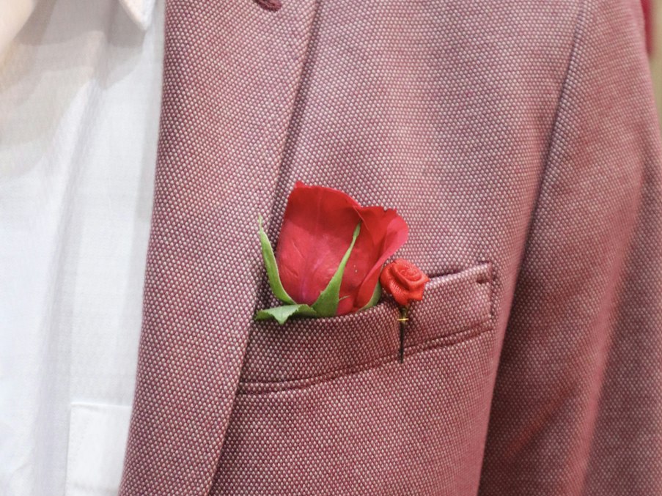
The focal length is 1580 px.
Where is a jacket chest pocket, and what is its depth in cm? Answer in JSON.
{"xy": [369, 335], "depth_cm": 63.7}
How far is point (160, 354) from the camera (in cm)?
61.9
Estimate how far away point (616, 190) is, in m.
0.684
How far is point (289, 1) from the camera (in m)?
0.652
